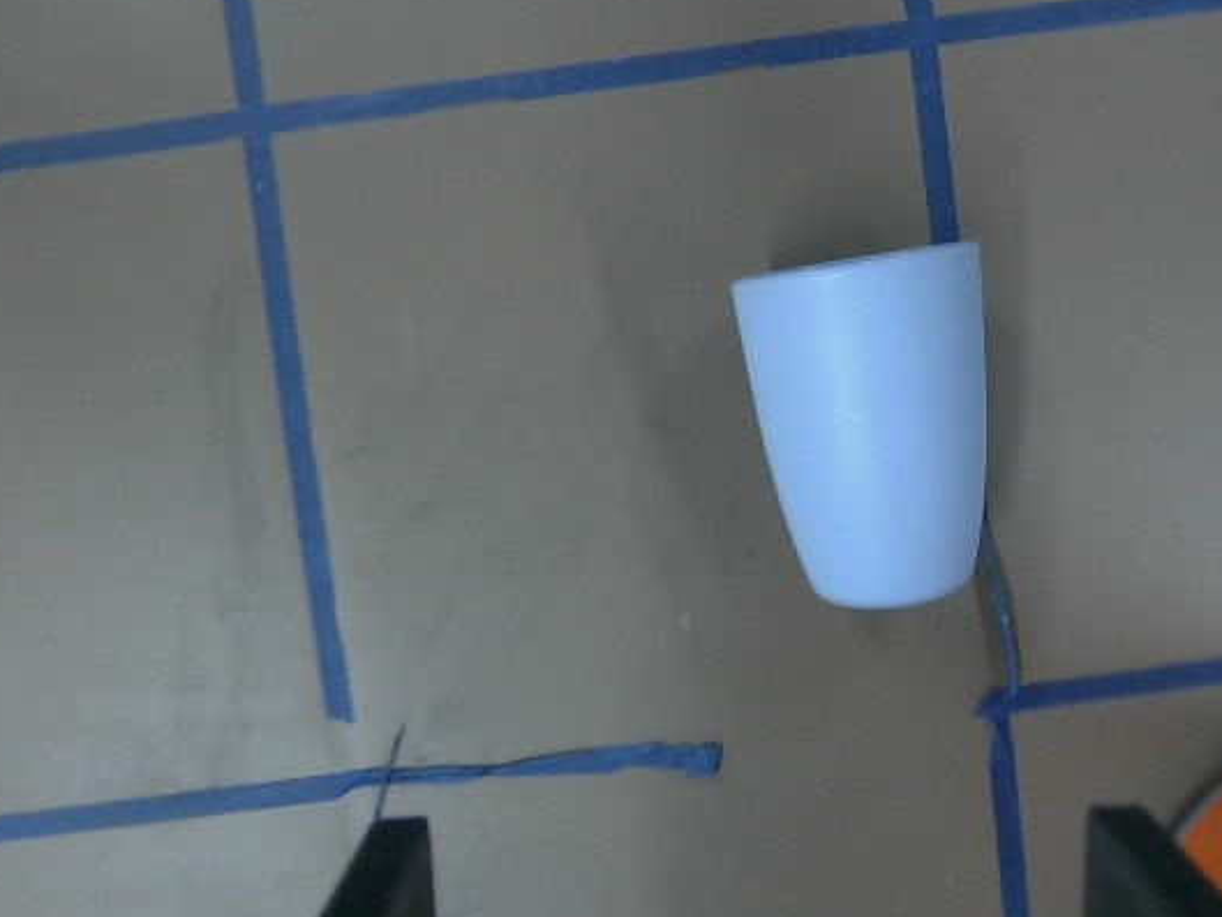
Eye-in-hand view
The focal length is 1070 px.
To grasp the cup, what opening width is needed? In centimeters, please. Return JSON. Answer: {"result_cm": 6.7}
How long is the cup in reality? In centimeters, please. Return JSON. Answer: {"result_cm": 10.8}
